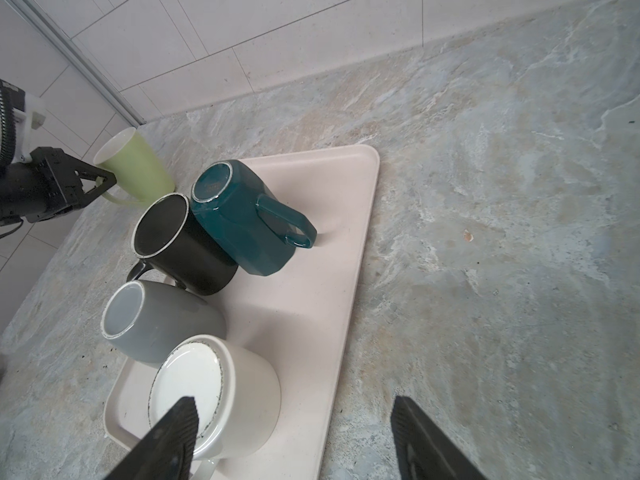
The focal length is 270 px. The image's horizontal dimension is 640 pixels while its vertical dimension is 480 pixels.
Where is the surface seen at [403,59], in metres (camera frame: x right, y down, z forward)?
(0.126, -0.260, 0.448)

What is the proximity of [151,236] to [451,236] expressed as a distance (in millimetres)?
314

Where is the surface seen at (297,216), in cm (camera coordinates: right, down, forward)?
(-2.5, -2.1, 27.0)

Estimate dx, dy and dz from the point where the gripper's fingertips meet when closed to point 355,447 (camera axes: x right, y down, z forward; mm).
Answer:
(37, 101, 122)

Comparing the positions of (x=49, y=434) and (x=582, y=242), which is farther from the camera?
(x=49, y=434)

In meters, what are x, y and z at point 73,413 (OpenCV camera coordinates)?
(-0.336, 0.219, 0.323)

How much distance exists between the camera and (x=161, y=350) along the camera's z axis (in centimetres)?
23.6

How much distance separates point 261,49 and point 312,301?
1.525 ft

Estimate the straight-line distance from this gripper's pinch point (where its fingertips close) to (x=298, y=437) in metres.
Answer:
0.17

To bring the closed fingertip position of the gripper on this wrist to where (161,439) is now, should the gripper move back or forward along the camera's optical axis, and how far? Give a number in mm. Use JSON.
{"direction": "back", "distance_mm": 25}

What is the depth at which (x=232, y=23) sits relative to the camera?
1.617 ft

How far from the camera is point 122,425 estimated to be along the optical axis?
0.29m

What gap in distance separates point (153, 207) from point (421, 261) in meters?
0.30

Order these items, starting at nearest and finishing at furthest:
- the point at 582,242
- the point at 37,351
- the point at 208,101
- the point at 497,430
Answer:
the point at 497,430 → the point at 582,242 → the point at 37,351 → the point at 208,101

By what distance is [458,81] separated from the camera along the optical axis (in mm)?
383

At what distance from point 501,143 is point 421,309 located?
193 millimetres

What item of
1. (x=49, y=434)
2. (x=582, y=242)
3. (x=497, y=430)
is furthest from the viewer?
(x=49, y=434)

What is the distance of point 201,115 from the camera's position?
2.019 feet

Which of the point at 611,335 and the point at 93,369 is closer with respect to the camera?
the point at 611,335

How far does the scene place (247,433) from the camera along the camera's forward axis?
0.669 ft

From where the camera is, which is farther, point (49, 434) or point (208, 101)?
point (208, 101)

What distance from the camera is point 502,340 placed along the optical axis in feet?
0.73

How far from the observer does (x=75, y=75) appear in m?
0.64

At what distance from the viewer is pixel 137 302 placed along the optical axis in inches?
9.06

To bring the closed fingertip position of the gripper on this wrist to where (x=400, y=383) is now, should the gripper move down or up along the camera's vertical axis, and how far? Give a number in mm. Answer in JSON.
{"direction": "down", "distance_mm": 57}

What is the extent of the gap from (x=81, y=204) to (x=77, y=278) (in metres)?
0.23

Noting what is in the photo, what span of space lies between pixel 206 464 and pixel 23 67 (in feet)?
2.78
